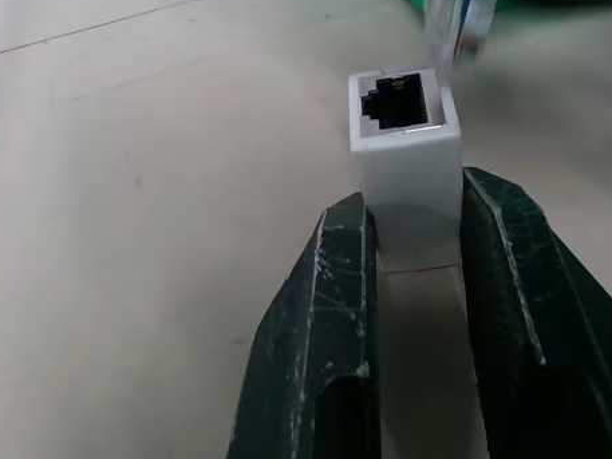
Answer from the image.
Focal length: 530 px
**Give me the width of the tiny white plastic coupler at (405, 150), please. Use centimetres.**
1.7 cm, roughly.

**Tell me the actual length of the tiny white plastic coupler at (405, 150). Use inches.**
1.5 in or so.

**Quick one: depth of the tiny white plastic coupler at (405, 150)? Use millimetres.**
Close to 83 mm.

